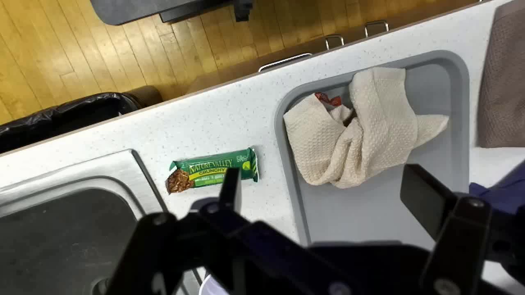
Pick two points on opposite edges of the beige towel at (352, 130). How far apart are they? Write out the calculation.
Real size ≈ 18.1 cm
Endpoints: (295, 158), (408, 104)
Size in pixels = sqrt((408 - 295)^2 + (158 - 104)^2) = 125 px
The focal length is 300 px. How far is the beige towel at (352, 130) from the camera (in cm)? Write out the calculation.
Depth = focal length * real size / size in pixels = 300 * 18.1 / 125 = 43.4 cm
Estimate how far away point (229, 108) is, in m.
0.43
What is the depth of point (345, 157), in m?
0.42
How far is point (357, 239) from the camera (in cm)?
53.0
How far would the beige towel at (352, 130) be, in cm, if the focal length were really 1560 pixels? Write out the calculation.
Depth = focal length * real size / size in pixels = 1560 * 18.1 / 125 = 225.9 cm
